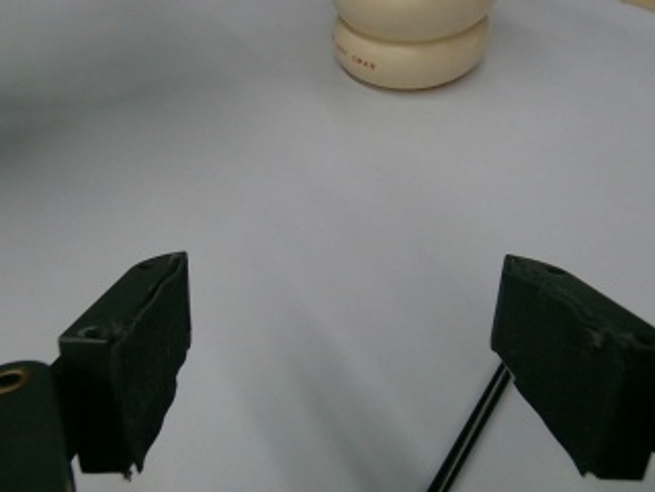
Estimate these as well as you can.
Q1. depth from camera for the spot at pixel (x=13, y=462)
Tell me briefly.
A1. The distance between the lens and the spot at pixel (x=13, y=462) is 1.9 inches.

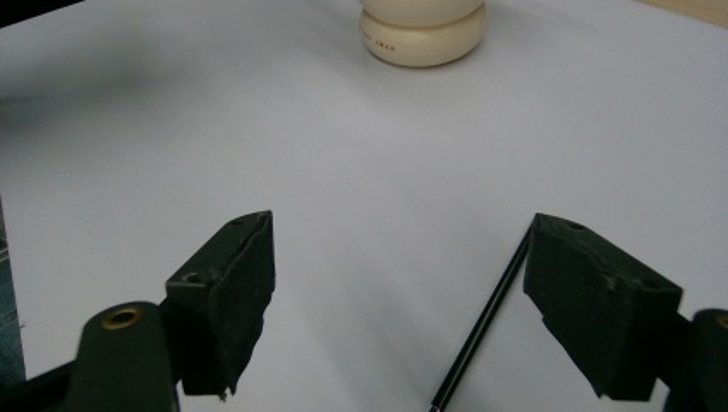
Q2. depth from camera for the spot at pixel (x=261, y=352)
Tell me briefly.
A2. The distance between the lens and the spot at pixel (x=261, y=352) is 7.0 inches.

